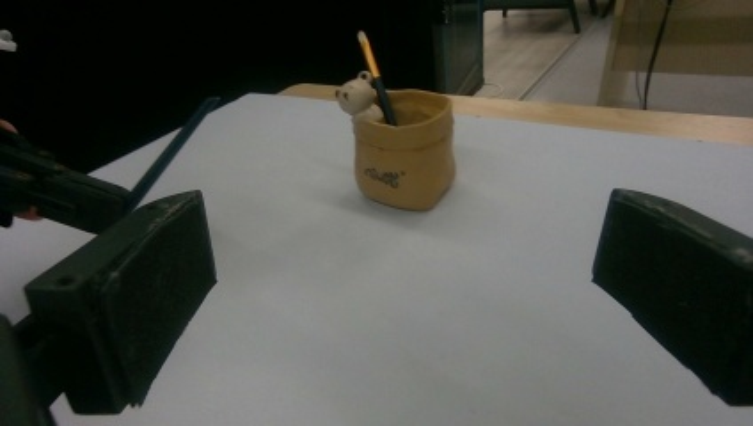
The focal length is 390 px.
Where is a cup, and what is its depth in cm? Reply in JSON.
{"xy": [404, 160], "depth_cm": 28.6}
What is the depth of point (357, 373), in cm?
21.0
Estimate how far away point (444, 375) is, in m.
0.201
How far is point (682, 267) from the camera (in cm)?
6.9
